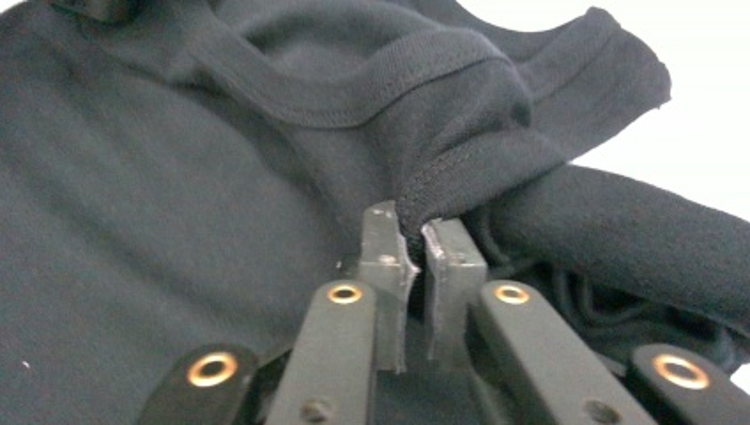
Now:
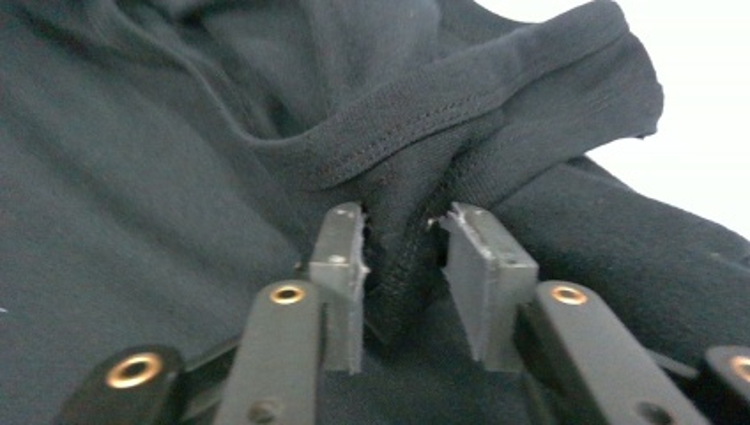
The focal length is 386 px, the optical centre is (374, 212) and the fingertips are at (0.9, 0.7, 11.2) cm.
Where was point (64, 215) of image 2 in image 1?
[86, 270]
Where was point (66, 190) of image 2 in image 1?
[86, 247]
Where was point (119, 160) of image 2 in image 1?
[134, 215]
